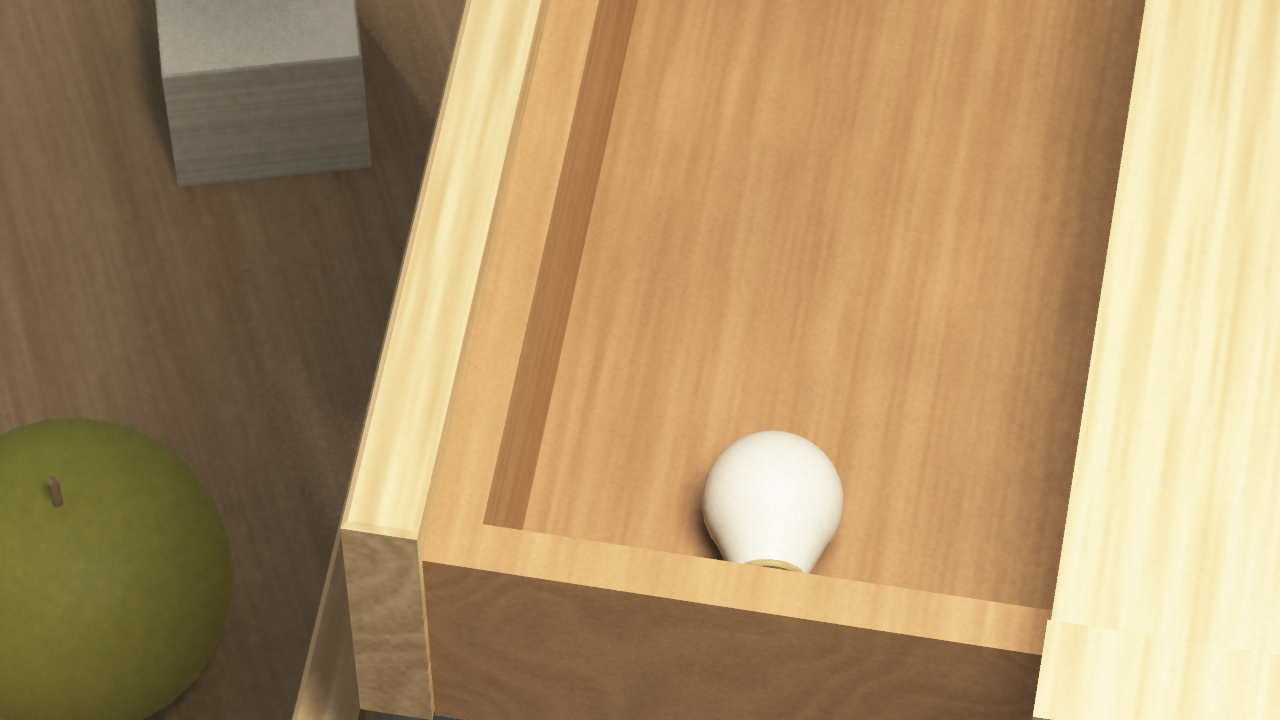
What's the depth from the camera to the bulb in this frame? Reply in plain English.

The depth is 82.0 centimetres.

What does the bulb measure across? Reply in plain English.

Something like 2.3 centimetres.

